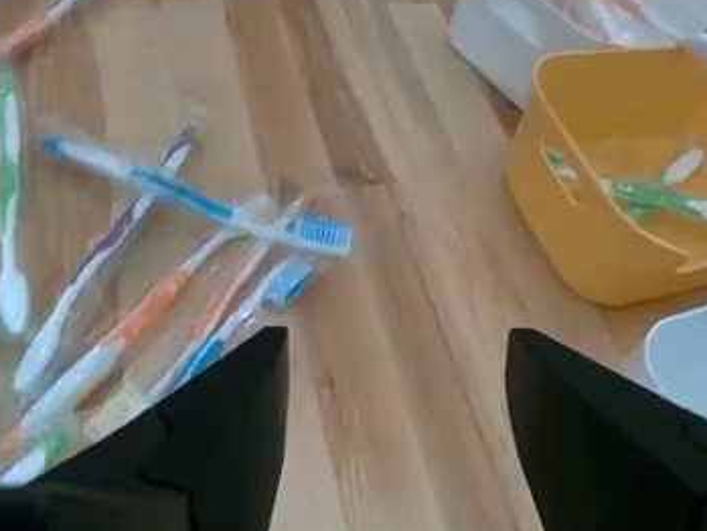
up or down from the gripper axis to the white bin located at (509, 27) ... up
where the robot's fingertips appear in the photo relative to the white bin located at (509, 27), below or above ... below
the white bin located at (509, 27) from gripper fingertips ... 15.3 inches
